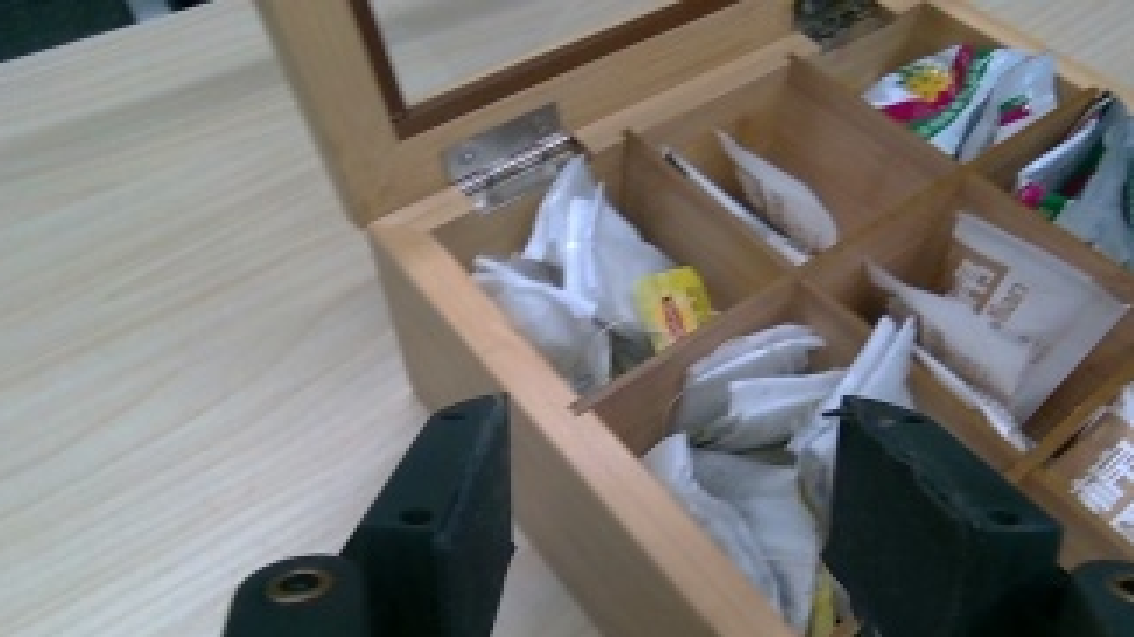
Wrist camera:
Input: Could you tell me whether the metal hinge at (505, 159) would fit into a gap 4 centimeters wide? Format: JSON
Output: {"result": true}
